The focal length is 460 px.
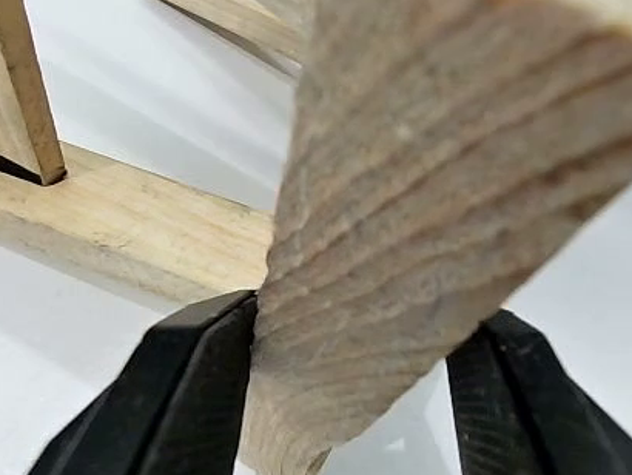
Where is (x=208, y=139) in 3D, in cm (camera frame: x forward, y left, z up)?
(25.6, 5.5, 5.0)

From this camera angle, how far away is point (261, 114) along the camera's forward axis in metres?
0.278

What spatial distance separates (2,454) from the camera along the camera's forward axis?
0.152 m

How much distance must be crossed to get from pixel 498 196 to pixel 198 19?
0.320m

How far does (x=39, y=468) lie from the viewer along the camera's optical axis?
0.060 metres

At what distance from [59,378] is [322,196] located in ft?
0.491

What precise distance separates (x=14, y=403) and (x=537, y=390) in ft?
0.557

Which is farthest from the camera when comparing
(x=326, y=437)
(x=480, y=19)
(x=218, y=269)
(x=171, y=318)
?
(x=218, y=269)

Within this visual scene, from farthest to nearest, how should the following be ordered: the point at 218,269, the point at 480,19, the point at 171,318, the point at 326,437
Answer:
the point at 218,269 > the point at 326,437 > the point at 171,318 > the point at 480,19

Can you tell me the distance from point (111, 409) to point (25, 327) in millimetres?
140

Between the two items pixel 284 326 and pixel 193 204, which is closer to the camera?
pixel 284 326

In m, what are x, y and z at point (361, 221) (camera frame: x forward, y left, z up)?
(0.061, -0.006, 0.002)

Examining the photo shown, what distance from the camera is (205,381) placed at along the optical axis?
0.070 metres

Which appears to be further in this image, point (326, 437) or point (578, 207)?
point (326, 437)

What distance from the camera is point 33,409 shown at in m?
0.162

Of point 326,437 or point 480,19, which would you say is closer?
point 480,19

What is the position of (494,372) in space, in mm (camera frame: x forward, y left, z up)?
(64, -26, -19)

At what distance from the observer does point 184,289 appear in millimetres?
165

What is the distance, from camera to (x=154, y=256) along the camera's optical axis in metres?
0.167

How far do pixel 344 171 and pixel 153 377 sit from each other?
38 millimetres

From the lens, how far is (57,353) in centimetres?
17.4

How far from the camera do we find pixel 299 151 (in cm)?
6.3
